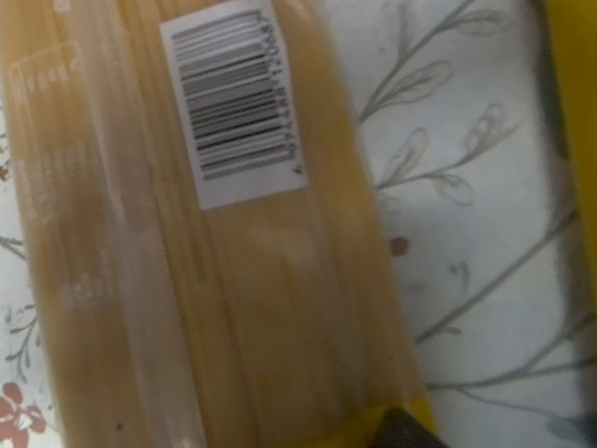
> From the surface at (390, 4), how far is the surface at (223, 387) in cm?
9.0 centimetres
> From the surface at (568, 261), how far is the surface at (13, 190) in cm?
13.6 centimetres
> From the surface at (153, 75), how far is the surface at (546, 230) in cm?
9.0 centimetres
